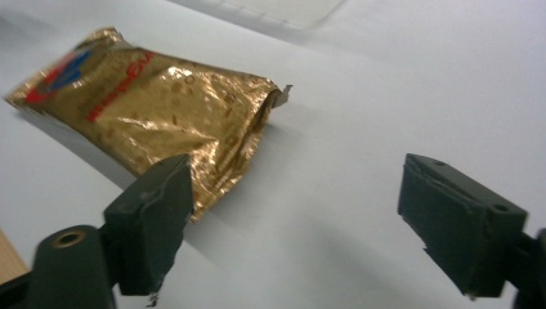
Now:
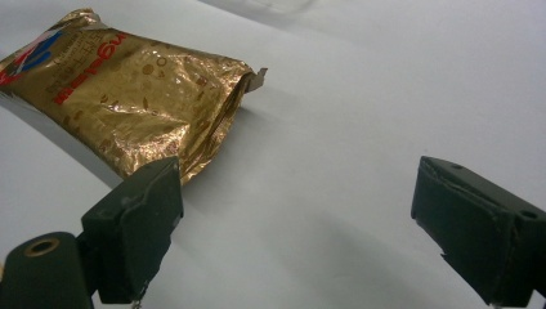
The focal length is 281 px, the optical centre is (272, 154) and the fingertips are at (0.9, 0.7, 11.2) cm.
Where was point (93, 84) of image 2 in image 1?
[123, 102]
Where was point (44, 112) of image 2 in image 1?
[76, 130]
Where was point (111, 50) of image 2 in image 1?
[140, 69]
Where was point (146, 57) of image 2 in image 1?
[174, 75]
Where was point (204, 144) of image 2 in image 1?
[233, 160]
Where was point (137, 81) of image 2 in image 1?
[166, 99]
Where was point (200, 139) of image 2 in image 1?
[229, 155]
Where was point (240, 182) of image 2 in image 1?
[267, 196]
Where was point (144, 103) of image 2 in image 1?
[174, 120]
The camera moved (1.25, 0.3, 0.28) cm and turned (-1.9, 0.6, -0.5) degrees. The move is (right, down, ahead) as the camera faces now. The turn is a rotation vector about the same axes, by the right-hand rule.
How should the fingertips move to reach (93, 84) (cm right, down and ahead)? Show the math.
Match in image 1: (123, 102)
Lens distortion: small
With the camera's turn undone = (123, 102) rotated by (1.9, -0.6, 0.5) degrees = (119, 91)
Disparity in x = 119 - 93 = 26 px
Pixels from centre = 119 - 272 = -153 px
Depth = (focal length * move right - pixels from centre * move ahead) / disparity = (281 * 1.25 - (-153) * 0.28) / 26 = (351.25 - (-42.84)) / 26 = 394.09 / 26 = 15.2 cm
Right of the camera = (x - centre x) * depth / focal length = (93 - 272) * 15.2 / 281 = -9.7 cm
Down from the camera = (y - centre y) * depth / focal length = (84 - 154) * 15.2 / 281 = -3.8 cm
Offset = (right, down, depth) - fingertips = (-9.7, -3.8, 15.2) - (0.9, 0.7, 11.2) = (-10.6, -4.5, 4.0) cm
Would closing now pinch that exact spot? no
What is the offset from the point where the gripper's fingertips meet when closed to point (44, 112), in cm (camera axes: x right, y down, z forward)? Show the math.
Match in image 1: (76, 130)
Lens distortion: small
With the camera's turn undone = (76, 130) rotated by (1.9, -0.6, 0.5) degrees = (71, 119)
Disparity in x = 71 - 44 = 27 px
Pixels from centre = 71 - 272 = -201 px
Depth = (focal length * move right - pixels from centre * move ahead) / disparity = (281 * 1.25 - (-201) * 0.28) / 27 = (351.25 - (-56.28)) / 27 = 407.53 / 27 = 15.1 cm
Right of the camera: about -12.4 cm
Down from the camera: about -2.3 cm
Offset = (right, down, depth) - fingertips = (-12.4, -2.3, 15.1) - (0.9, 0.7, 11.2) = (-13.3, -3.0, 3.9) cm
Would closing now pinch that exact spot? no
